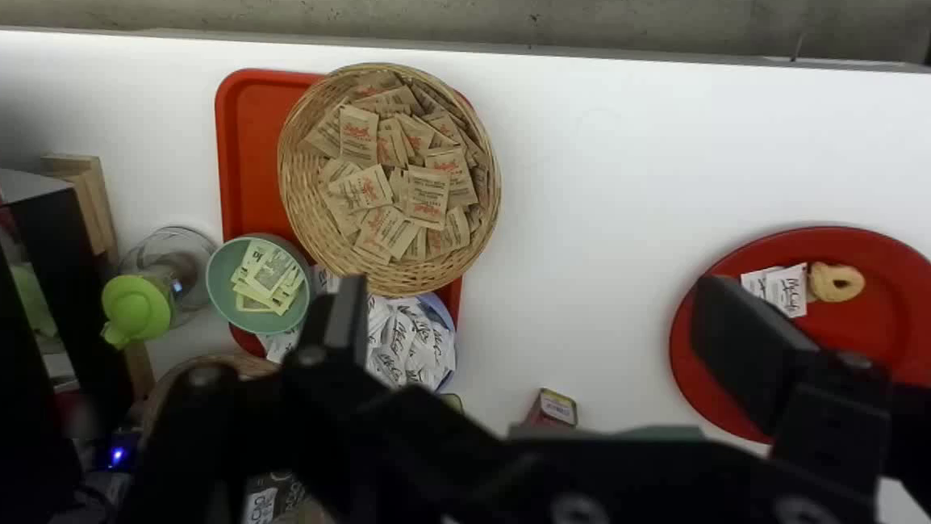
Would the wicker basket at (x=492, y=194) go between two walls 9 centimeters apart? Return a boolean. False
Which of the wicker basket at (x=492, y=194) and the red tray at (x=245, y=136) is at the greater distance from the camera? The red tray.
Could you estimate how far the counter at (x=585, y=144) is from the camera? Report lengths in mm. 602 millimeters.
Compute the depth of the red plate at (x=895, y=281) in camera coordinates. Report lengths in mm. 581 millimeters.
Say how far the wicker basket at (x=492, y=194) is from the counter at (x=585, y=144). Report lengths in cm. 12.2 centimeters.
